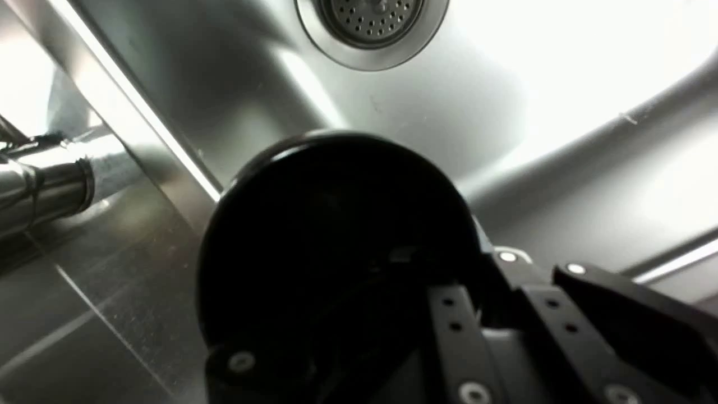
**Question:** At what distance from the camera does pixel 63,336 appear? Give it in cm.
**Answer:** 24.1 cm

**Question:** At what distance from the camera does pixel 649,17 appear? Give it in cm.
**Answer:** 28.5 cm

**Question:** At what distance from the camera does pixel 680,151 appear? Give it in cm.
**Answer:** 30.3 cm

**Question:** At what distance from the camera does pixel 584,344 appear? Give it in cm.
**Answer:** 8.3 cm

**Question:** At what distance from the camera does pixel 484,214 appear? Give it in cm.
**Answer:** 33.0 cm

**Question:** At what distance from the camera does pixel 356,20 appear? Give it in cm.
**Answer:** 31.6 cm

